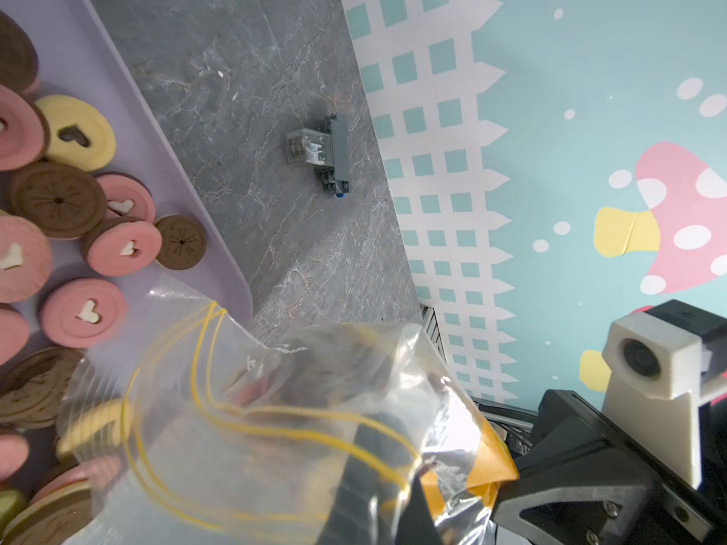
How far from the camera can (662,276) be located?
383 millimetres

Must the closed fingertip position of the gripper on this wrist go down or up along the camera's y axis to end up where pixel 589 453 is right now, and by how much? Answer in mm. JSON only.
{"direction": "down", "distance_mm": 50}

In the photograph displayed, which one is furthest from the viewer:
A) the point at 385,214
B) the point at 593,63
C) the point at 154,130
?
the point at 385,214

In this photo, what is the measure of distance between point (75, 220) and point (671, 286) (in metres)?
0.591

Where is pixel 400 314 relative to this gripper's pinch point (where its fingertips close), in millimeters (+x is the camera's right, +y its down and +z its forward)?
(56, 15, 393)

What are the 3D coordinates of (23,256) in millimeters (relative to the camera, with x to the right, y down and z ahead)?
(-132, -6, 125)

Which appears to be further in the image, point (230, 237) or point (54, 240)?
point (230, 237)

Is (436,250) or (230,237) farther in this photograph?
(436,250)

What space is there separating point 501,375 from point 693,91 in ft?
1.690

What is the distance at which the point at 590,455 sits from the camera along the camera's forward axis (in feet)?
0.563

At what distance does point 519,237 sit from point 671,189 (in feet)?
0.557

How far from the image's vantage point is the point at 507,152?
385mm

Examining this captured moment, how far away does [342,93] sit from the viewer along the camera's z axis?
33.8 centimetres

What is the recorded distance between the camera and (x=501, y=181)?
40.8 centimetres

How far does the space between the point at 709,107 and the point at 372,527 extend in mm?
446

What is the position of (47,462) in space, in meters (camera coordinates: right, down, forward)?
(-0.141, 0.079, 0.145)

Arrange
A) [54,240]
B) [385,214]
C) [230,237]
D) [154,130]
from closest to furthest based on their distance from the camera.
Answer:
[54,240], [154,130], [230,237], [385,214]

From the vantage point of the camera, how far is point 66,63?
0.477ft

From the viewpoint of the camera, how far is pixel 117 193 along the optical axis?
158 millimetres

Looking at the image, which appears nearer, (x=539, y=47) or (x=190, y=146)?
(x=190, y=146)

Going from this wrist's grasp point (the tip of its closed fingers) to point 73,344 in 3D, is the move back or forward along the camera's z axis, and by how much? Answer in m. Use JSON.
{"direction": "forward", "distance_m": 0.050}

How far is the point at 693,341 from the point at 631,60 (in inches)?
11.36

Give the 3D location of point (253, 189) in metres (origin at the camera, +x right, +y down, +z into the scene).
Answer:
(-0.086, -0.062, 0.242)

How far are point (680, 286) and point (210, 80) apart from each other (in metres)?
0.565

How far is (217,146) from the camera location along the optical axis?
216mm

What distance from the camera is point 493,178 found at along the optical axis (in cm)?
41.1

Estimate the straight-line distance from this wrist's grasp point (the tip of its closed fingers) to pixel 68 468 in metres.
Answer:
0.149
